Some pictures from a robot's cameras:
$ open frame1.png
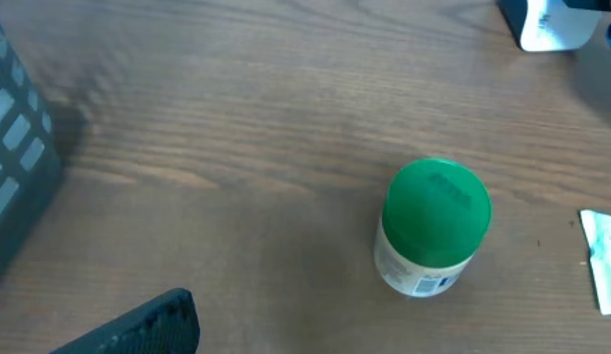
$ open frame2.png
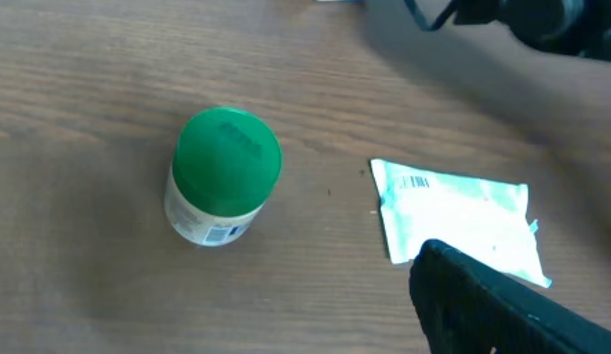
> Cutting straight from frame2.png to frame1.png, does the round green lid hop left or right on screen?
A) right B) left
A
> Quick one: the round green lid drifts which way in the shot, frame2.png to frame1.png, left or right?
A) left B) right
B
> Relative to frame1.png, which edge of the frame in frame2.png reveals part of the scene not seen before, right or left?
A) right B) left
A
